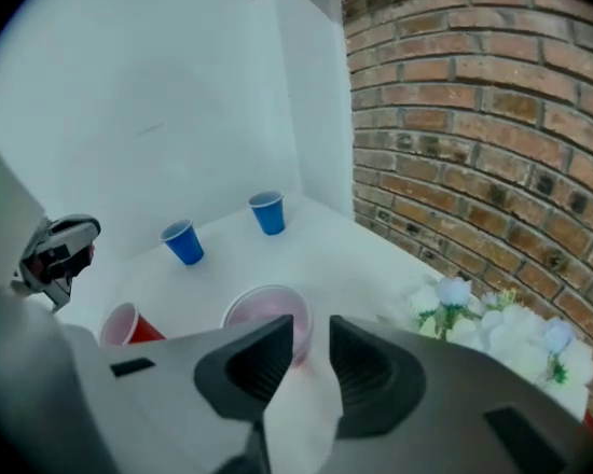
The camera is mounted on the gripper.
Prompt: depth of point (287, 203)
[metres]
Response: Close to 0.465 metres.

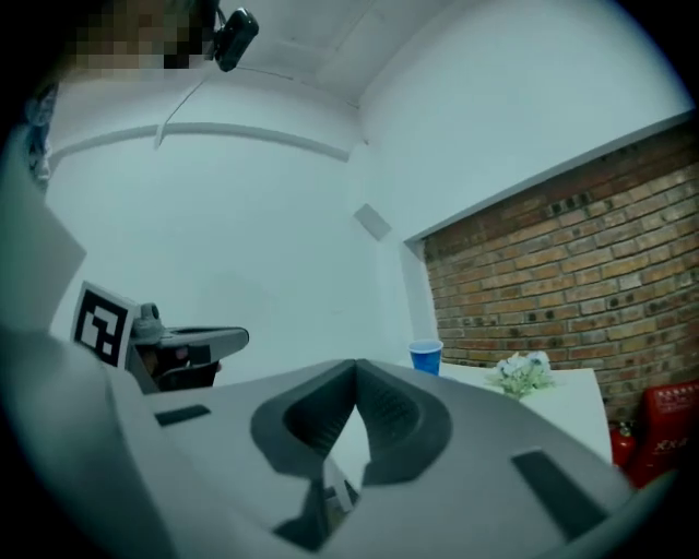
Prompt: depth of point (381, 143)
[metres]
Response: Close to 0.986 metres.

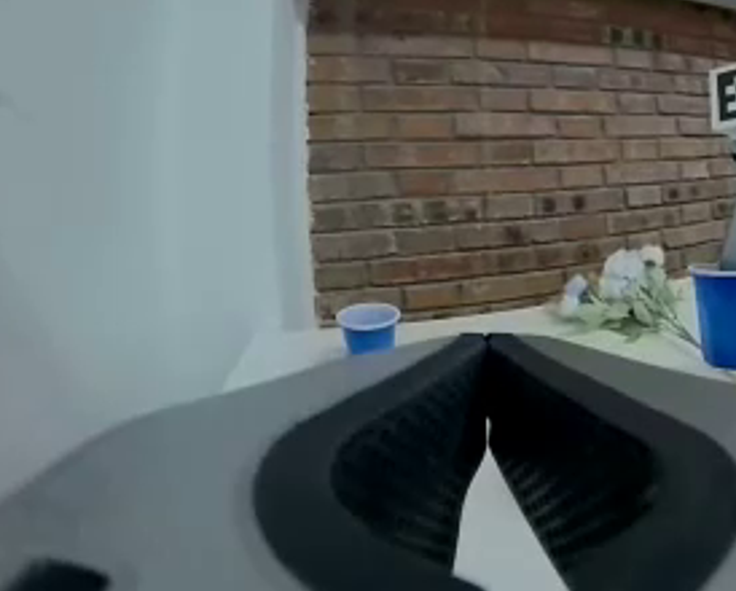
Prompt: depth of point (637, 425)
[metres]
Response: Close to 0.064 metres.

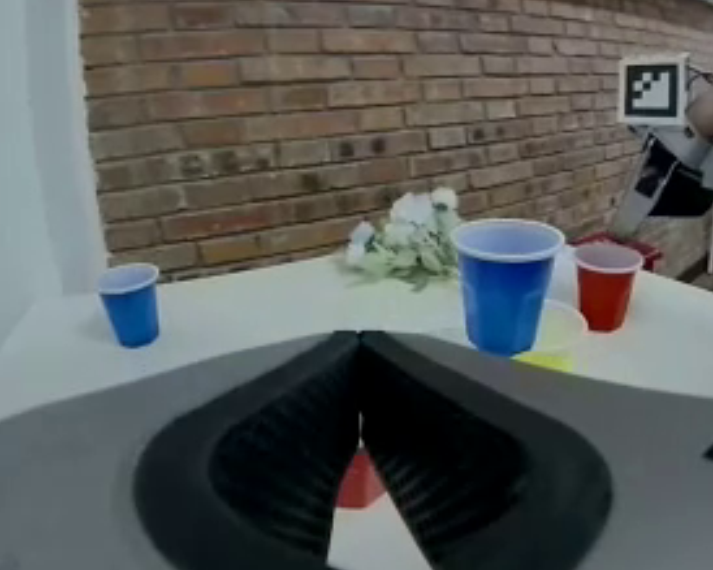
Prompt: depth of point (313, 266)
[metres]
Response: Close to 0.614 metres.

